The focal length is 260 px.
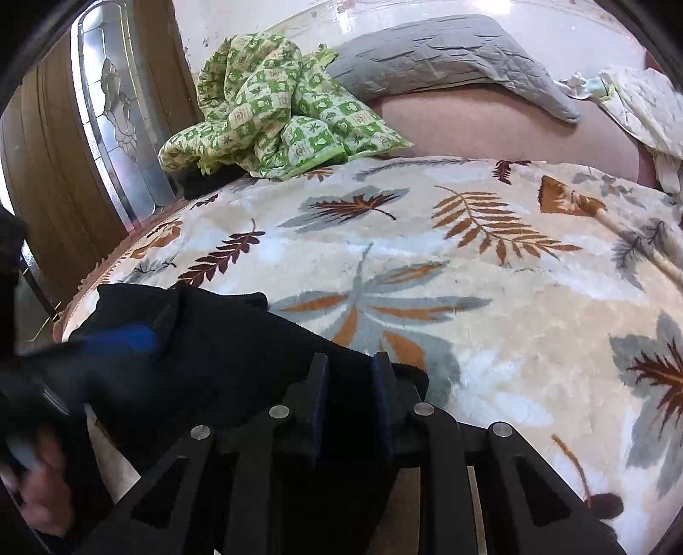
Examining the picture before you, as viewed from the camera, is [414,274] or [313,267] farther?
[313,267]

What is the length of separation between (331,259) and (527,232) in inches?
7.68

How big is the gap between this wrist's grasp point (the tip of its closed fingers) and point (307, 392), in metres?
0.044

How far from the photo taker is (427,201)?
0.946 ft

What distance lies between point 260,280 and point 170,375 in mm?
134

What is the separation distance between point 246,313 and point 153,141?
1210 mm

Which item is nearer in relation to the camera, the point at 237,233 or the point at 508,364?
the point at 508,364

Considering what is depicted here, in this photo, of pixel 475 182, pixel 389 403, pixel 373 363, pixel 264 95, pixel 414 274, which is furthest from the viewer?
pixel 264 95

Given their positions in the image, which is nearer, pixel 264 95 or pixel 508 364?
pixel 508 364

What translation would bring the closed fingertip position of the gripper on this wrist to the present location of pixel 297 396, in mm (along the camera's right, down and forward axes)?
(-19, 0, -43)

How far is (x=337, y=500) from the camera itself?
8.5 centimetres

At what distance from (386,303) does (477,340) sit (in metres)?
0.067

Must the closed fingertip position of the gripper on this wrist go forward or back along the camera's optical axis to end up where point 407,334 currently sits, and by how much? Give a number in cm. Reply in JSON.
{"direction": "forward", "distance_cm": 2.7}

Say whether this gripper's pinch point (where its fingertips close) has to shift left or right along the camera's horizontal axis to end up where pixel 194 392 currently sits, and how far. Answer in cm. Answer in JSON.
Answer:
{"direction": "left", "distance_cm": 7.8}

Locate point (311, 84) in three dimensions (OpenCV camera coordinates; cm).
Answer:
(-8.6, -49.8, 47.3)

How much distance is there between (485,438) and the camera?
0.066 metres

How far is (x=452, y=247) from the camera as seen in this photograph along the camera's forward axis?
0.699 ft

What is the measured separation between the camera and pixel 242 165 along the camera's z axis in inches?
22.62

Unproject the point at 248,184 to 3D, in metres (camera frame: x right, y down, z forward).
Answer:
(-0.229, -0.251, 0.537)

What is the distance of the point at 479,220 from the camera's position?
0.240 m

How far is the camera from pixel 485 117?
0.391 m

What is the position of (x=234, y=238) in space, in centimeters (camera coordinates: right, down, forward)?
(-14.7, -7.2, 31.4)

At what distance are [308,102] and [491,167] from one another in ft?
1.292

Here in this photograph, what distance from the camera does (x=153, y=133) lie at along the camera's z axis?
0.746 meters

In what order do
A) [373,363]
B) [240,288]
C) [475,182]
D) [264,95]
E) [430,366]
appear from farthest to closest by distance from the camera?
1. [264,95]
2. [475,182]
3. [240,288]
4. [430,366]
5. [373,363]

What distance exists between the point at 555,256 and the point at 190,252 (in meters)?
0.396

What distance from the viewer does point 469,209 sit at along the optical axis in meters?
0.260
